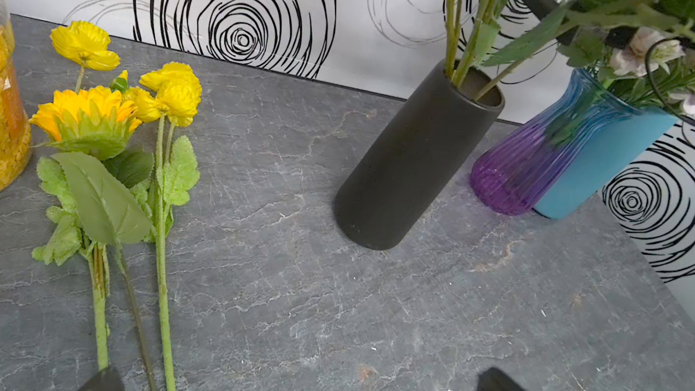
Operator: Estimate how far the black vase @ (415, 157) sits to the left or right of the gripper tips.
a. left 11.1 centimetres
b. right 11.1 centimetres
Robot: b
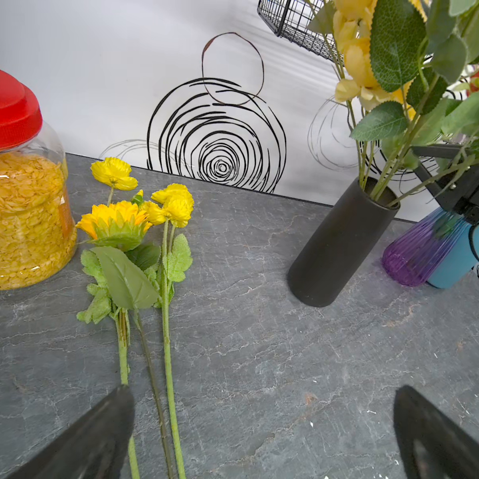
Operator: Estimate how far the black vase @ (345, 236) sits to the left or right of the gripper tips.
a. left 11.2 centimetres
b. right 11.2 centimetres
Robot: b
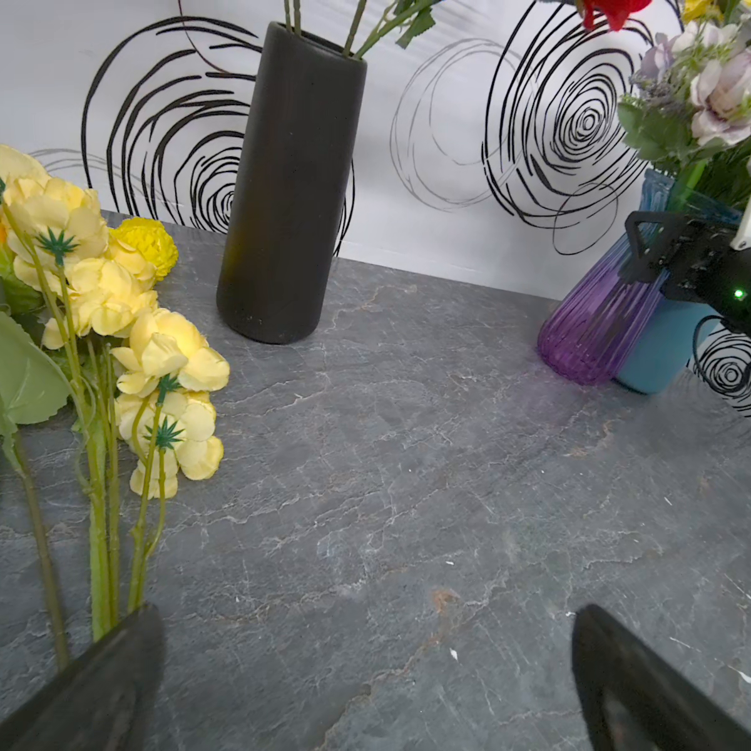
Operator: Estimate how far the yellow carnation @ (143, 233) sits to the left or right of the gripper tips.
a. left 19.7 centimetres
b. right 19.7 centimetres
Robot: a
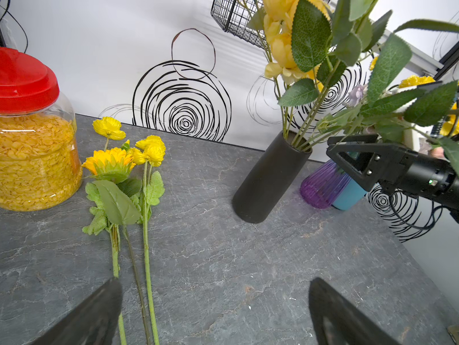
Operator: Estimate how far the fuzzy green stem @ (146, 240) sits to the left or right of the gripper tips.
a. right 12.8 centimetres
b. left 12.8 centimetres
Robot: b
